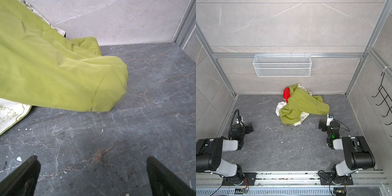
My hand camera: how far up or down to the large olive-green cloth seen at <27, 68> from my aim (cm)?

up 4.6

What's the forward offset of the large olive-green cloth seen at <27, 68> from the fingertips along the tool axis (cm)?

12.6

The large olive-green cloth seen at <27, 68>: left or right of the hand?

left

